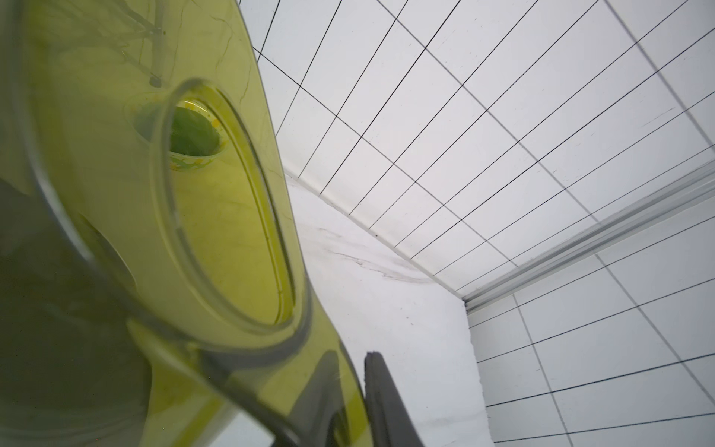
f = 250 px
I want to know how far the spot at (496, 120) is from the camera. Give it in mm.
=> 404
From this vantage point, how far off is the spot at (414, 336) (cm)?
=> 43.8
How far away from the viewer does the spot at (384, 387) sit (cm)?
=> 7.4
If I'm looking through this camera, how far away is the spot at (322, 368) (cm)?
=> 8.4
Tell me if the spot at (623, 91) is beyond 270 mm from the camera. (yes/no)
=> yes
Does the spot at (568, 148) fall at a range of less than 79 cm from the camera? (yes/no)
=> yes
